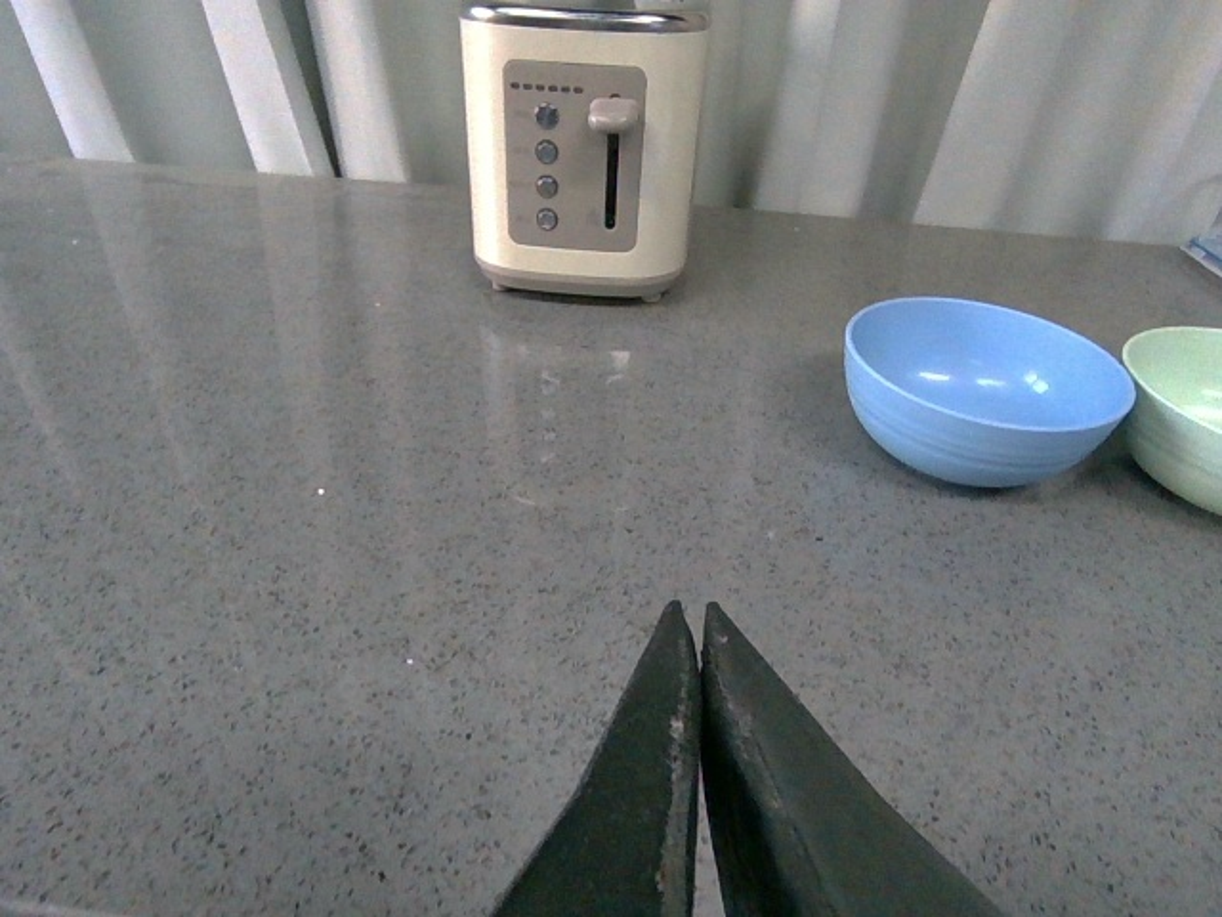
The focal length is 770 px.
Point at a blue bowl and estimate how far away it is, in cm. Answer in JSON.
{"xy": [986, 396], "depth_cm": 41.3}
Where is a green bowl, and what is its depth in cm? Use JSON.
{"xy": [1173, 363], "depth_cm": 40.0}
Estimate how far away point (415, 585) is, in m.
0.303
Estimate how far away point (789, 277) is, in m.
0.602
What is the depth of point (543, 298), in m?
0.545
